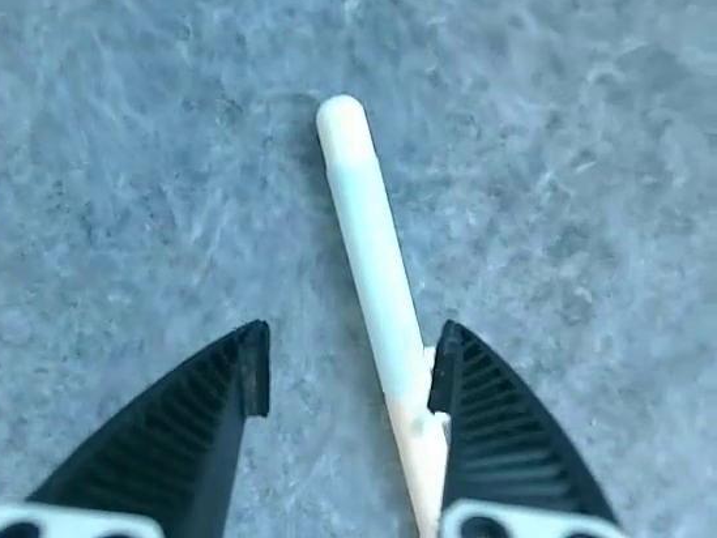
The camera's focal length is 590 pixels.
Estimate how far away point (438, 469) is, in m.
0.141
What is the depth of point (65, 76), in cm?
13.2
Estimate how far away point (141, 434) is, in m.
0.091
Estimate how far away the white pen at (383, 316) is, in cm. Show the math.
Physical size ≈ 1.2 cm
Opposite edges: (365, 321), (414, 309)
Size in the image = √((414 - 365)² + (321 - 309)²) = 50 px
Distance from the camera = focal length × physical size / size in the image = 590 × 1.2 / 50 = 14.2 cm
